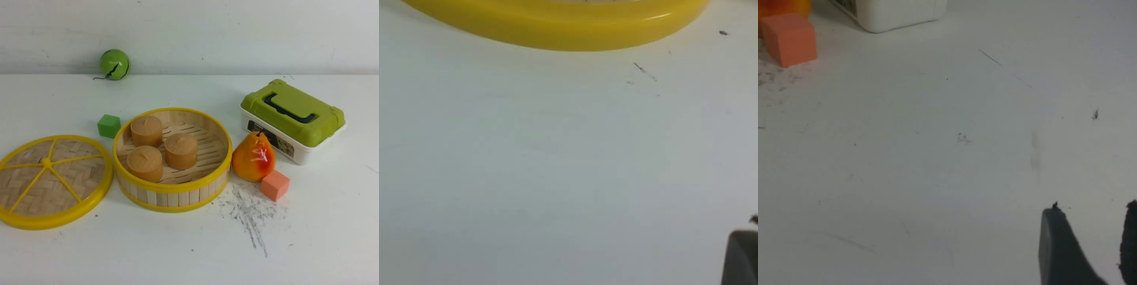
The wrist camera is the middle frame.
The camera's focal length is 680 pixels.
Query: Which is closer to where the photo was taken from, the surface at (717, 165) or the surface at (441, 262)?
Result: surface at (441, 262)
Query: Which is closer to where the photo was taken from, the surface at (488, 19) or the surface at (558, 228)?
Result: surface at (558, 228)
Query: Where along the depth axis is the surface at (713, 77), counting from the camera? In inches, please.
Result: 13.0
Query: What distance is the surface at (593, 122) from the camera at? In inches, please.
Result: 11.4
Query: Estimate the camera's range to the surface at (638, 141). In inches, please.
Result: 11.3
